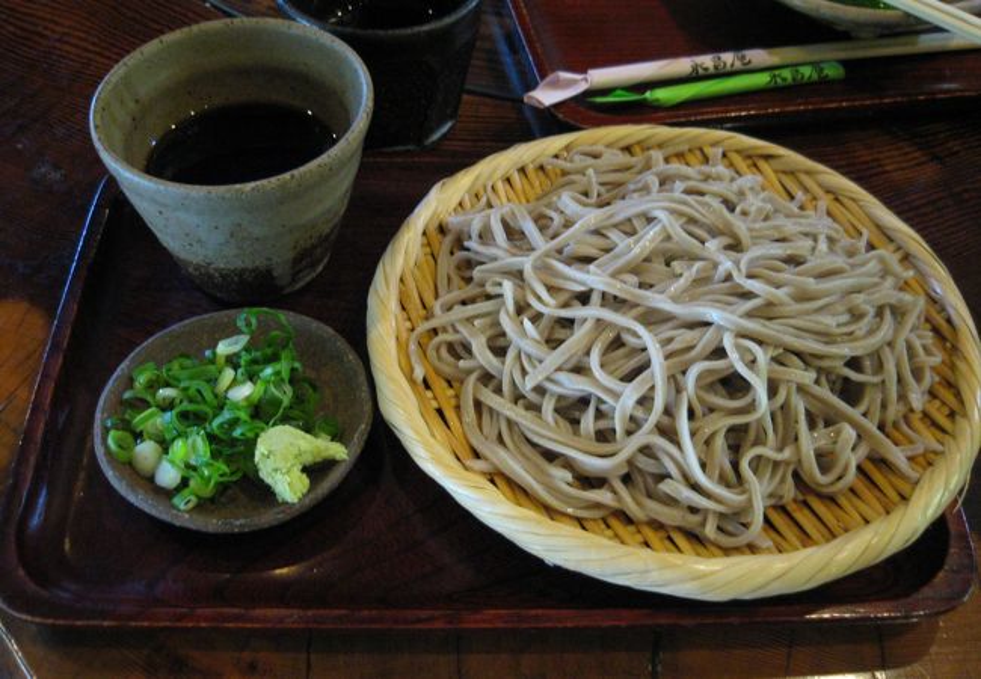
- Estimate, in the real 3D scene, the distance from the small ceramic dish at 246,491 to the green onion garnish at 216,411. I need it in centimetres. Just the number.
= 2.7
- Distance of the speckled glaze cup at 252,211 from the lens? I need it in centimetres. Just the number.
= 32.2
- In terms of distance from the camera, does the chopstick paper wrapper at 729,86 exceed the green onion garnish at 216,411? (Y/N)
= Y
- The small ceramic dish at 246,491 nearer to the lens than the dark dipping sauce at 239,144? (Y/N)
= Y
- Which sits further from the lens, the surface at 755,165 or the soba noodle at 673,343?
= surface at 755,165
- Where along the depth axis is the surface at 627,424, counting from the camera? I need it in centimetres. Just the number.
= 32.8
